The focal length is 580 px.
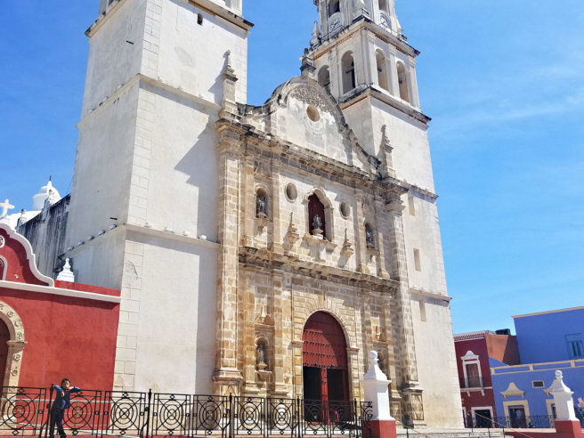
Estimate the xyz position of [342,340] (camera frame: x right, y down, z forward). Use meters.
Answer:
(1.58, 3.84, 18.67)

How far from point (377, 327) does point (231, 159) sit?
7565 mm

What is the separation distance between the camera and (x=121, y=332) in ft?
44.3

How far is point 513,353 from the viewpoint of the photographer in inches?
1552

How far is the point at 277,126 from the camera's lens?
19.0 meters

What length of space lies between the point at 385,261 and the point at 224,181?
7.29 m

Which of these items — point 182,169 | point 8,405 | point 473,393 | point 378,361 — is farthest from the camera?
point 473,393

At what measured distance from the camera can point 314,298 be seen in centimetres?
1808

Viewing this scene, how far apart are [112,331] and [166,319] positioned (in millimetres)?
1502

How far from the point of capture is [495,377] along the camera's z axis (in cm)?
3604

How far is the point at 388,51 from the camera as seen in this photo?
2557cm

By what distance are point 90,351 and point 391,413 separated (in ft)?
33.7

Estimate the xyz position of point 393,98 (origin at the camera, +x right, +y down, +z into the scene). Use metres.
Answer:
(4.28, -5.08, 24.64)

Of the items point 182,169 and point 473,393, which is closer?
point 182,169

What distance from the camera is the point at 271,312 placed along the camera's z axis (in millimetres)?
16795

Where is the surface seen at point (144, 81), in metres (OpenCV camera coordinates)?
(-4.09, -3.82, 15.95)

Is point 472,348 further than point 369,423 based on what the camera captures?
Yes

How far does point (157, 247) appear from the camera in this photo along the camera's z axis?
14.8 metres

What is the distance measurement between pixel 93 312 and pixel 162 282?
202 cm

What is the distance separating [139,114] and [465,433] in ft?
44.0

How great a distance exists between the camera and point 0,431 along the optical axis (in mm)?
10359

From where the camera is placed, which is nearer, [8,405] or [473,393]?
[8,405]

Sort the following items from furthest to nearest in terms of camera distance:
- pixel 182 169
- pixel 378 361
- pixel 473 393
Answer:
pixel 473 393
pixel 378 361
pixel 182 169
